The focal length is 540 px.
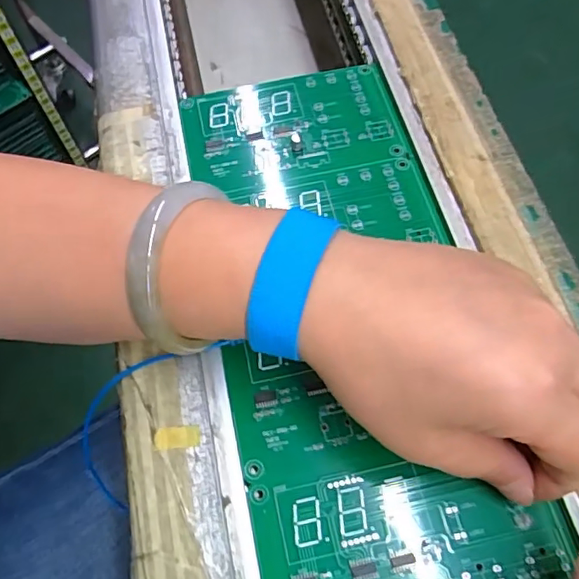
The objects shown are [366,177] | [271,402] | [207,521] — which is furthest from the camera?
[366,177]

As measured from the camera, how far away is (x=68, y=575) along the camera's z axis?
1.183ft

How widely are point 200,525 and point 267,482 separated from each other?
3.2 centimetres

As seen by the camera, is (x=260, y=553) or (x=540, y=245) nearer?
(x=260, y=553)

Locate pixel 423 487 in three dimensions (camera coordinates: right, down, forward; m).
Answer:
(0.056, 0.083, 0.224)

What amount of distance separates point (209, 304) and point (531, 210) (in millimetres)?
172

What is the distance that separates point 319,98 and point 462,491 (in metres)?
0.228

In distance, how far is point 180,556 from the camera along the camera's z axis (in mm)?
204

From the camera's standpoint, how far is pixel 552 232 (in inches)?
10.39

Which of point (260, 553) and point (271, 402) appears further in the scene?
point (271, 402)

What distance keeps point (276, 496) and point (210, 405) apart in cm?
4.8

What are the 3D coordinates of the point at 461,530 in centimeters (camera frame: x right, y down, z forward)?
(6.9, 9.7, 21.6)

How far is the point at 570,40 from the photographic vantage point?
33.5 centimetres

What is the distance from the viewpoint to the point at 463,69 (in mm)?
316

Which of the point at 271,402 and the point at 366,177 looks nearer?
the point at 271,402

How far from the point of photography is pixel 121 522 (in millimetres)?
375

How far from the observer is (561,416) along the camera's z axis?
0.166 meters

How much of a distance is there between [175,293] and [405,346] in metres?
0.084

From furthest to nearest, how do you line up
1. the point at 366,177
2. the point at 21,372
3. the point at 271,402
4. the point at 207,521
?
1. the point at 21,372
2. the point at 366,177
3. the point at 271,402
4. the point at 207,521

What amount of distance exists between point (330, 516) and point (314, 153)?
0.625ft

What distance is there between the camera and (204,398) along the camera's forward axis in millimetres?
234

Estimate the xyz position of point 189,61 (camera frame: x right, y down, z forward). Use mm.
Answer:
(-86, -195, 461)

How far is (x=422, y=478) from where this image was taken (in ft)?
0.742
